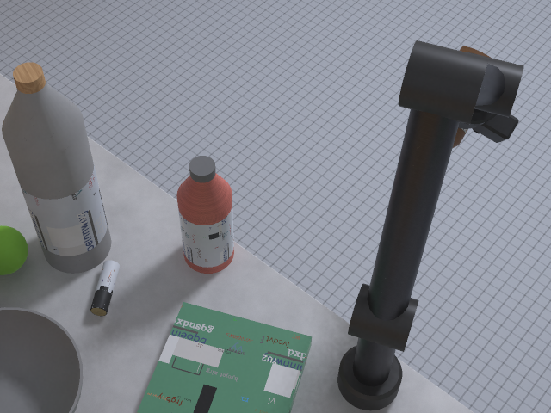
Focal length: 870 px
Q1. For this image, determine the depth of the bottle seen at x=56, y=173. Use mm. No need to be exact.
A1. Approx. 952 mm.

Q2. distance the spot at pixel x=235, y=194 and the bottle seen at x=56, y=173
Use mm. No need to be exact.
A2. Approx. 1348 mm.

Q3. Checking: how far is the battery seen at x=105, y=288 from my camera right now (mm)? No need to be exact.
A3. Approx. 1072 mm.

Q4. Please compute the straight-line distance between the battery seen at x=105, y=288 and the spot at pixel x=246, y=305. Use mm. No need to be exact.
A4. Approx. 176 mm.

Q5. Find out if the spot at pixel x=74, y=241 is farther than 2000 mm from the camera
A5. No.

